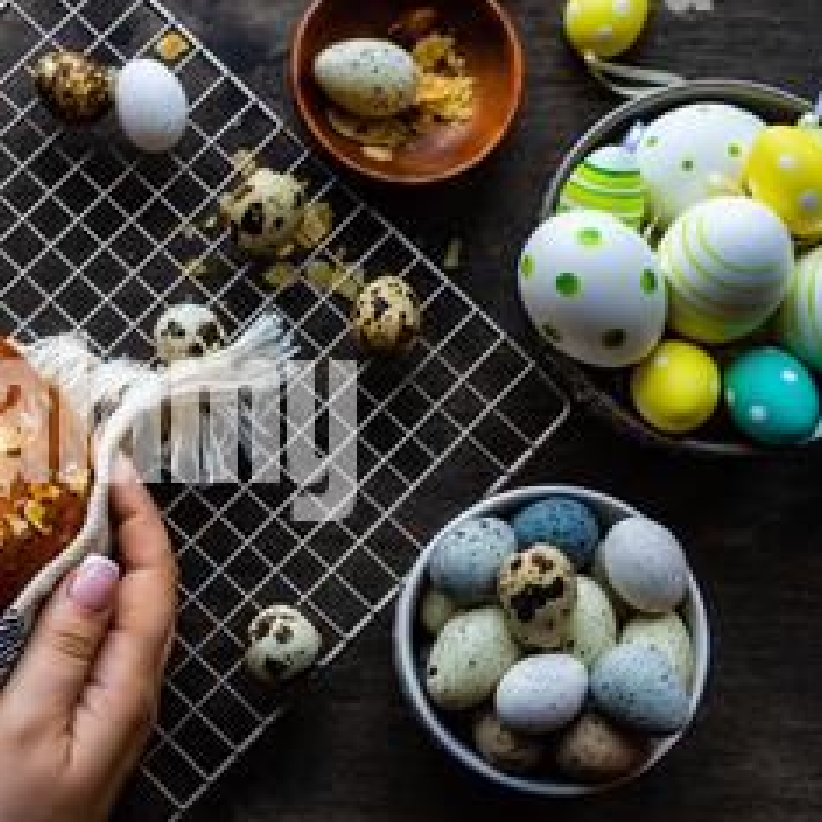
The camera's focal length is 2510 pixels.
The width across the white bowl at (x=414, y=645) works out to 113 mm.
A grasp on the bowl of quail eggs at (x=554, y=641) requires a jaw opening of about 111 mm.
